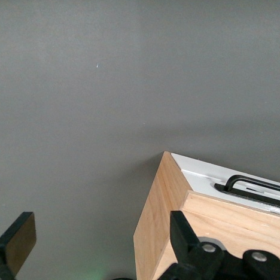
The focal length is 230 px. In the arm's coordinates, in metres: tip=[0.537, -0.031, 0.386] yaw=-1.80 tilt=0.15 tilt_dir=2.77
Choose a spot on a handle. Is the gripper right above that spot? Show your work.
Handle: pixel (270, 185)
Spot straight below the gripper: (117, 125)
Offset right in the picture ≈ 0.279 m
Offset up in the picture ≈ -0.086 m
Picture right, in the arm's axes = (cos(yaw), sin(yaw)) = (cos(-1.80), sin(-1.80)) = (-0.227, -0.974)
Picture up, in the arm's axes = (-sin(yaw), cos(yaw)) = (0.974, -0.227)
Move = offset right × picture right + offset up × picture up = 0.279 × (-0.227, -0.974) + (-0.086) × (0.974, -0.227) = (-0.147, -0.252) m
Goal = tip + move = (0.537, -0.031) + (-0.147, -0.252) = (0.390, -0.283) m
Distance to move = √((-0.147)² + (-0.252)²) = 0.292 m
Lined up (within 0.02 m)? 0.292 ≥ 0.02, so no
